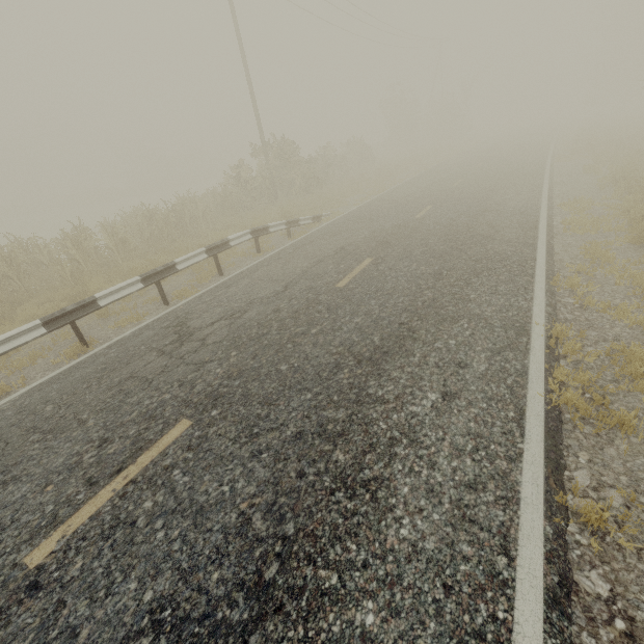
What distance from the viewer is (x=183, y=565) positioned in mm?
2656

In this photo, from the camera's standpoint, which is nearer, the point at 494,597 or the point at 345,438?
the point at 494,597

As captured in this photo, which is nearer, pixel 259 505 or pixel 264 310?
pixel 259 505

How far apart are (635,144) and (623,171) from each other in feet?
32.1

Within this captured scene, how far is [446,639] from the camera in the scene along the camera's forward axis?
2113 millimetres

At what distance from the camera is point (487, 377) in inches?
162

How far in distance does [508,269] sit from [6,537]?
8.29 m

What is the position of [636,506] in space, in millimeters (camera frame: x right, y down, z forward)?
(2635, 1544, 2788)

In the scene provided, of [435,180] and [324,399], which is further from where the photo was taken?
[435,180]

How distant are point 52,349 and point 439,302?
8034mm

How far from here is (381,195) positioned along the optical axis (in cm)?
1673

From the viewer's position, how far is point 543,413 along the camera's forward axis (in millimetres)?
3579

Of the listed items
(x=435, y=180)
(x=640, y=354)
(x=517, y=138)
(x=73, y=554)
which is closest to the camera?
(x=73, y=554)

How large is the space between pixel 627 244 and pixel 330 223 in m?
8.78

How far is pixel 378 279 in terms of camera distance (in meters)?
7.11

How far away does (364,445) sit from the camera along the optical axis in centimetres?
346

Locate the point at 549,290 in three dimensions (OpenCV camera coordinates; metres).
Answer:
(4.10, -0.57, 5.98)

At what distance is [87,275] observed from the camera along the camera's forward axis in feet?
34.7

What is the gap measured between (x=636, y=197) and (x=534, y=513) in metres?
10.9

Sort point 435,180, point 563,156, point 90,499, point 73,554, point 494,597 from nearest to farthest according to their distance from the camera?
1. point 494,597
2. point 73,554
3. point 90,499
4. point 435,180
5. point 563,156

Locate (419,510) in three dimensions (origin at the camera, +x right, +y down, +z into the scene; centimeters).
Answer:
(82, 160, 282)
